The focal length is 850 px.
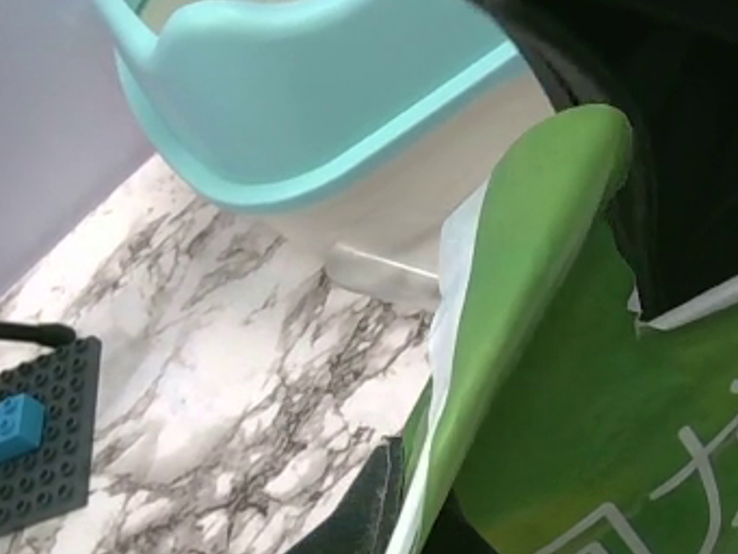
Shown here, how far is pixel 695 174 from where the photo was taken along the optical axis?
0.480 ft

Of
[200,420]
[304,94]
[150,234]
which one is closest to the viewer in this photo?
[304,94]

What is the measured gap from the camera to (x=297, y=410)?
49.2 centimetres

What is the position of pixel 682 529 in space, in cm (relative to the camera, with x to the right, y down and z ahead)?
(7.1, 5.7, 18.1)

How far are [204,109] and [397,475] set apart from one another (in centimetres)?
35.0

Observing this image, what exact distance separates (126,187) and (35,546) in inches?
11.67

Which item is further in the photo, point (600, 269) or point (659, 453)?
point (659, 453)

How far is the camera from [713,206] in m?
0.150

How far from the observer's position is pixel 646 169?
14.2 centimetres

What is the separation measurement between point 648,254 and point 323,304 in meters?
0.391

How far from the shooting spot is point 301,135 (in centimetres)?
44.0

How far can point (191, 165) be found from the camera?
49.5cm

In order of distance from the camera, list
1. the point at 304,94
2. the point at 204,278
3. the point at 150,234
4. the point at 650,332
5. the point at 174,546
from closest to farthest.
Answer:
the point at 650,332
the point at 304,94
the point at 174,546
the point at 204,278
the point at 150,234

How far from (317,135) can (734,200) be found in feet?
1.013

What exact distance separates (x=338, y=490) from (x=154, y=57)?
0.239m

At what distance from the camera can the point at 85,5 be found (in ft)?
2.110

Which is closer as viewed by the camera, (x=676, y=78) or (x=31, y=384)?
(x=676, y=78)

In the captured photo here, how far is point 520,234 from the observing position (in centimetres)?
10.9

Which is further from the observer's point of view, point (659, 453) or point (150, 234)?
point (150, 234)

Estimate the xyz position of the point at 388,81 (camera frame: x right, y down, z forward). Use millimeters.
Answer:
(11, -97, 435)

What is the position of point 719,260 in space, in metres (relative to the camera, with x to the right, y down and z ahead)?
(0.066, -0.003, 0.156)

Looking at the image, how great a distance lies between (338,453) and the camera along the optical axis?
1.513ft

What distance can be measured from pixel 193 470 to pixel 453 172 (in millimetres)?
230
